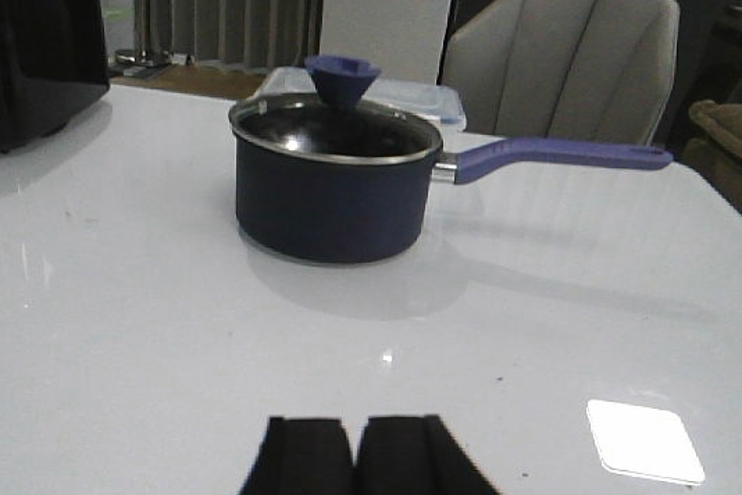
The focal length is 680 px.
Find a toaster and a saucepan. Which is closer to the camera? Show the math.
Toaster: pixel (4, 59), depth ≈ 60.8 cm
Saucepan: pixel (335, 166), depth ≈ 48.3 cm
Depths: 48.3 < 60.8
Answer: saucepan
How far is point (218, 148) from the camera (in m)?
0.738
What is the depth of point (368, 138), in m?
0.526
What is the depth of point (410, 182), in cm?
52.1
